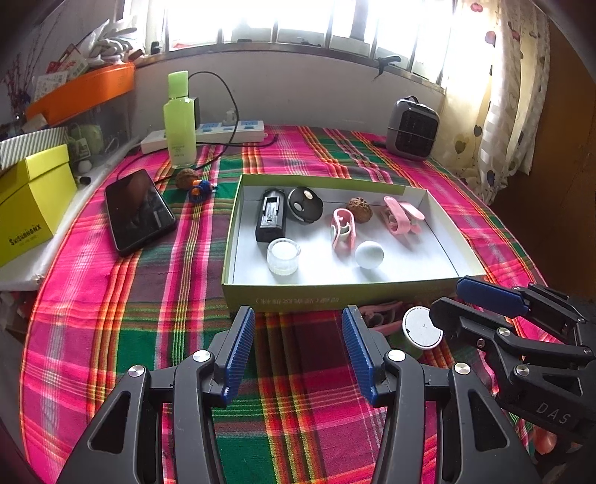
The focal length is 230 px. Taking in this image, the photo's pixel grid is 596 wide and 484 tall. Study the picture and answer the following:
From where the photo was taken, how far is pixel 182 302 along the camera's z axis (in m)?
0.164

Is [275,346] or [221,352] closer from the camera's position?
[221,352]

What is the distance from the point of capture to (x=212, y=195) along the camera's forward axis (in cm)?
25.8

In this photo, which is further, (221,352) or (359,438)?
(359,438)

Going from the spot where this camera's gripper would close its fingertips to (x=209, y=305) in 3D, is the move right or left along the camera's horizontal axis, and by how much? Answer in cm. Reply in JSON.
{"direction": "left", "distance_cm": 6.8}

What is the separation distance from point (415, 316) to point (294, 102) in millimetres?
588

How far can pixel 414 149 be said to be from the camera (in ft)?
1.385

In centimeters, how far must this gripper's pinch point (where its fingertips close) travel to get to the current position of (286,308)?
3.5

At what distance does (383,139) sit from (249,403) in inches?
24.53

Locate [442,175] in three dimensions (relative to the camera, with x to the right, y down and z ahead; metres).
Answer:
(0.328, -0.177, 0.424)

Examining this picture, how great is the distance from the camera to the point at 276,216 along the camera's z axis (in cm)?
21.0

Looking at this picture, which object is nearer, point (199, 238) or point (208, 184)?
point (199, 238)

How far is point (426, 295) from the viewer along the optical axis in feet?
0.581

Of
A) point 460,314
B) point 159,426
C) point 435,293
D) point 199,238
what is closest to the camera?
point 159,426

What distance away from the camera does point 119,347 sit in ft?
0.415

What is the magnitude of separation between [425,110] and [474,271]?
37.5 centimetres

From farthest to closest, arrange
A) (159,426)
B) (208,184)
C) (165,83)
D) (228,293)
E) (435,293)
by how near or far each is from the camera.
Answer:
(165,83) > (208,184) > (435,293) > (228,293) > (159,426)

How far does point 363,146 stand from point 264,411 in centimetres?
50.4

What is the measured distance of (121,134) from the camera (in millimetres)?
382

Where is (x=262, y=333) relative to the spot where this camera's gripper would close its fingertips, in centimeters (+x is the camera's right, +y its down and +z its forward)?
(-2.5, 2.3, 2.6)

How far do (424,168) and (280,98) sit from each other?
1.307ft

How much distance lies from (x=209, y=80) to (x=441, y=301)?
635 mm

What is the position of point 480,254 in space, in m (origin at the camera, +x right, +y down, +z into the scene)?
(0.257, 0.002, 0.248)

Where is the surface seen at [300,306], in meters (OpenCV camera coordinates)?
(0.002, 0.038, 0.163)

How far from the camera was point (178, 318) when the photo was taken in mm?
154

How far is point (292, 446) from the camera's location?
10.4cm

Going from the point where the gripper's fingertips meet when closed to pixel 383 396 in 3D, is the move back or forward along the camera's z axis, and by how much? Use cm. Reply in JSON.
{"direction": "back", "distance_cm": 6.9}
